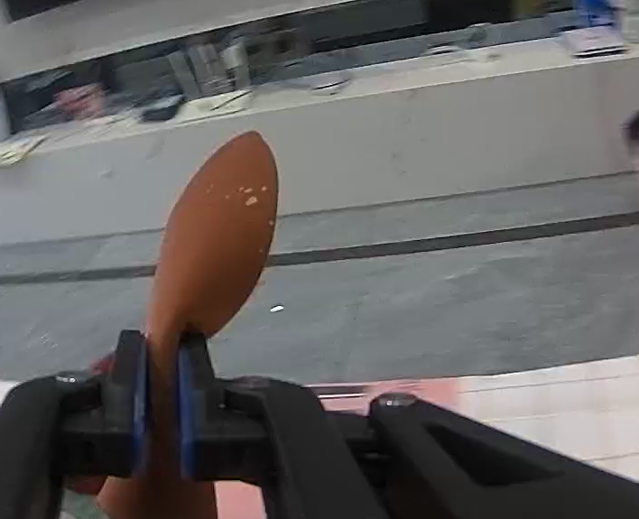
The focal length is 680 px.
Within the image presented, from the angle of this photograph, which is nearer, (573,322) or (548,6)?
(573,322)

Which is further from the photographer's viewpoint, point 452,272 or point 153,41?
point 153,41

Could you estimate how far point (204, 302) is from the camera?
14.6cm

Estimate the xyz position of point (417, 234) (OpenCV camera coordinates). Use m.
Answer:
(0.232, -0.056, 1.590)

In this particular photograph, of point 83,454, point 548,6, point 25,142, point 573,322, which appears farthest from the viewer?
point 25,142

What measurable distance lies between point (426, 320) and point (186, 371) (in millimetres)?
1221

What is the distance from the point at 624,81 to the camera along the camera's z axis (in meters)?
1.471

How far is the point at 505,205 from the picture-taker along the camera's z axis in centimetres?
160.2

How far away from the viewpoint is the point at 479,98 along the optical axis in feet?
5.111

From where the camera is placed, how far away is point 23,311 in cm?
165.0

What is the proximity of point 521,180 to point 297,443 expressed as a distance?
1.648 meters

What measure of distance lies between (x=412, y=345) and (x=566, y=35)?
931 millimetres

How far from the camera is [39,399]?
0.096 m

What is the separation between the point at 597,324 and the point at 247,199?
3.824 ft

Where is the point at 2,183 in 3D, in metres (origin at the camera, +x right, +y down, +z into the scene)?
(-0.958, -0.223, 1.889)

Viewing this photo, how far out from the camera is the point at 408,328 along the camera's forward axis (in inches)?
51.57

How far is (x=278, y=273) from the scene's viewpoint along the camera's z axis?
157.7cm

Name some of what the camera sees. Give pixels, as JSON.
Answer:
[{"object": "pink strip", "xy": [431, 392]}]
